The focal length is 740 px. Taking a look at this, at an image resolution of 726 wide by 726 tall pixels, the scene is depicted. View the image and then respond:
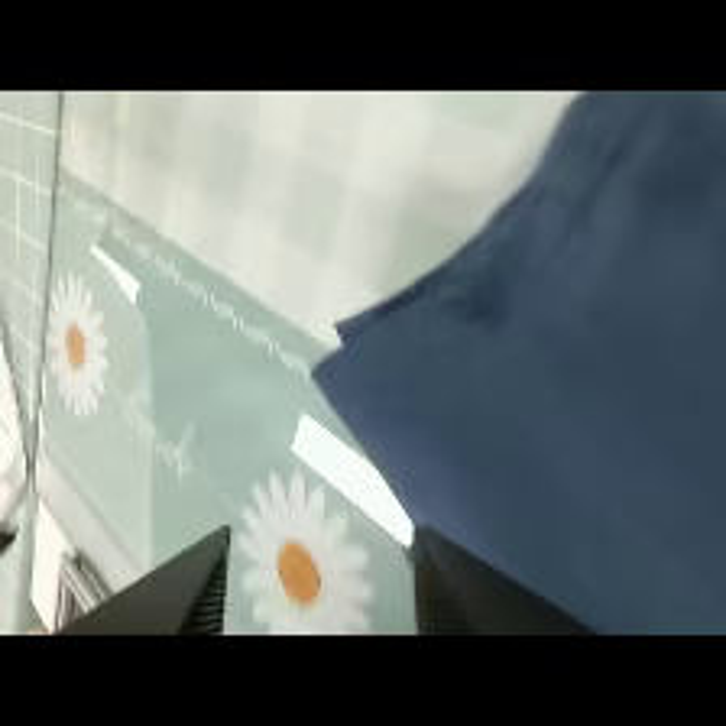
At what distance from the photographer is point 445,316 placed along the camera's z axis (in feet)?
0.98

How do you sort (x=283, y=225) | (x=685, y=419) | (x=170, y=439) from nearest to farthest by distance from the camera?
1. (x=685, y=419)
2. (x=283, y=225)
3. (x=170, y=439)

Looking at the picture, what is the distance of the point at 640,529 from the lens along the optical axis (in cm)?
25.2

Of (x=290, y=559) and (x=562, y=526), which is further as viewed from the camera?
(x=290, y=559)

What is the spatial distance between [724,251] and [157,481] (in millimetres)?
416

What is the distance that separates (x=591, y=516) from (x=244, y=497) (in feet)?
0.77

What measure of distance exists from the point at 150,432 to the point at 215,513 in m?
0.09

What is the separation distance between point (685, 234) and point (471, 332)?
87 millimetres

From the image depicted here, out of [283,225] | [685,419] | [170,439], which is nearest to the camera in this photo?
[685,419]

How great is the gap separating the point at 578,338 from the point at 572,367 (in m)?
0.01

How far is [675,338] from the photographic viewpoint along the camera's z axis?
9.10 inches

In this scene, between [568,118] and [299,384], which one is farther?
[299,384]

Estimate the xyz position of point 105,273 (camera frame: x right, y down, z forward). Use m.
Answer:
(-0.157, -0.097, 0.556)

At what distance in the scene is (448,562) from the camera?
0.554 ft

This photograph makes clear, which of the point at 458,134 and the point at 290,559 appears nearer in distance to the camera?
the point at 458,134

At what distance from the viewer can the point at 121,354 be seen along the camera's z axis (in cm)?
55.7

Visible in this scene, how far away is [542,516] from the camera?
27.9cm

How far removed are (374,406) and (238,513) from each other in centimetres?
15.8

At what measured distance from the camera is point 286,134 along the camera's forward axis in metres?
0.36

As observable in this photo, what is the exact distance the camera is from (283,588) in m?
0.43

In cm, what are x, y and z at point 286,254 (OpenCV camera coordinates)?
(-1.4, -7.6, 37.8)

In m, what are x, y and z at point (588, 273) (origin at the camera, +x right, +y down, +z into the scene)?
(0.092, -0.044, 0.250)

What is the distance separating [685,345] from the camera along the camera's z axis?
230 millimetres
